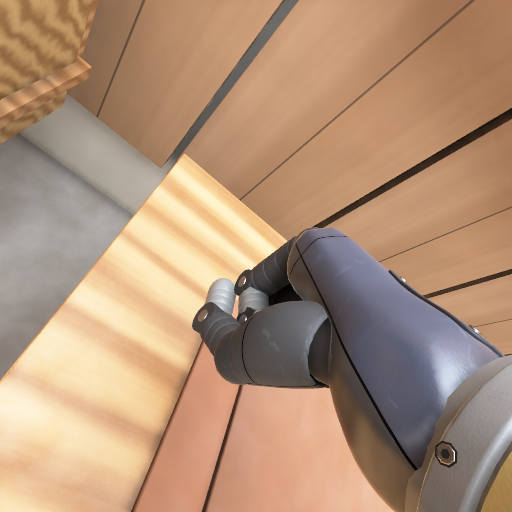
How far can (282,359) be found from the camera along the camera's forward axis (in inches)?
3.90

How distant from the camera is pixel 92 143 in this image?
0.972 metres

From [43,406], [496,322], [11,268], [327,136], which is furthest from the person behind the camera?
[496,322]

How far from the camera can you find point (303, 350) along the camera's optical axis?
9.5 centimetres

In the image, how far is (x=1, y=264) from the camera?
857mm

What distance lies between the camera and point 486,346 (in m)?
0.077

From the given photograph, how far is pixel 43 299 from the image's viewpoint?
2.911ft

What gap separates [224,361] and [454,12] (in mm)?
658

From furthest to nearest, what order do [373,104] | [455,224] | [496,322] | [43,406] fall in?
[496,322] → [455,224] → [373,104] → [43,406]

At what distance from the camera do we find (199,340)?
27.9cm

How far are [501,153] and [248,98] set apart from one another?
532 millimetres

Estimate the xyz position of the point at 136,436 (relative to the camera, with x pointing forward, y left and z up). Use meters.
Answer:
(0.219, 0.084, -0.127)

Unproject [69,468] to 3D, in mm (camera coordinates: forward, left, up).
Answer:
(190, 114, -130)

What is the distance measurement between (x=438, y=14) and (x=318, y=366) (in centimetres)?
65.0

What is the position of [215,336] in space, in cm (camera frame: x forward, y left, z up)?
(13.8, 1.8, -3.6)

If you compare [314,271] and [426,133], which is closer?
[314,271]

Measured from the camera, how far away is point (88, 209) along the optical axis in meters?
1.074

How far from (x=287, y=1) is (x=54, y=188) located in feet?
2.910

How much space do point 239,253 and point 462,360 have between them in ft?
0.955

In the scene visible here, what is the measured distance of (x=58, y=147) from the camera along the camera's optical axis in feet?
3.355

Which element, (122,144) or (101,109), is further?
(122,144)

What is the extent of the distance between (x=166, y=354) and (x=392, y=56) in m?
0.622

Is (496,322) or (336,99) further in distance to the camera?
(496,322)
